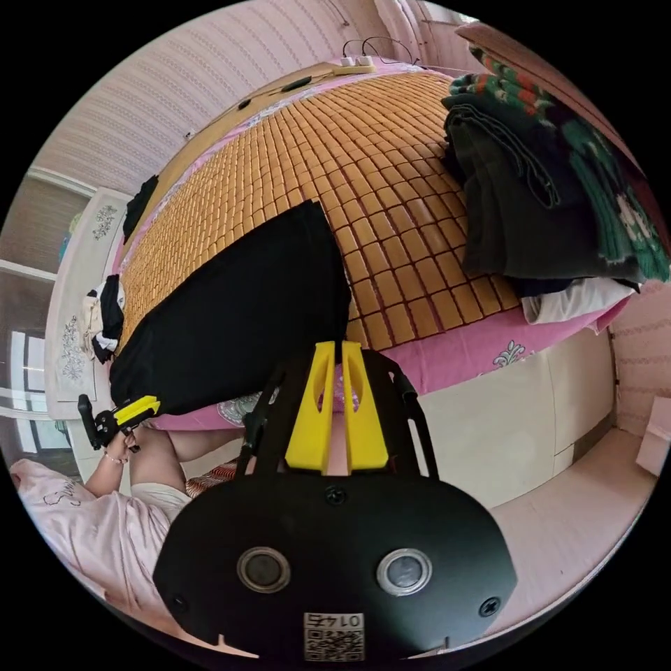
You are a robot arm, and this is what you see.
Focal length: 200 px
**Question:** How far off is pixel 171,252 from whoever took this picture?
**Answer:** 40.0 cm

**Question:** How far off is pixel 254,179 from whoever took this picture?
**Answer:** 30.2 cm

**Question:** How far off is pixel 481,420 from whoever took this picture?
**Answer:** 55.5 cm

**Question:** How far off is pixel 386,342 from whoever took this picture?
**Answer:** 19.2 cm

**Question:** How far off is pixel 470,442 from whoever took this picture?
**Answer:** 56.1 cm

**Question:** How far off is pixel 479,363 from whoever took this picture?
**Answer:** 18.0 cm

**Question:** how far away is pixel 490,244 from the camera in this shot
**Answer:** 12.3 cm

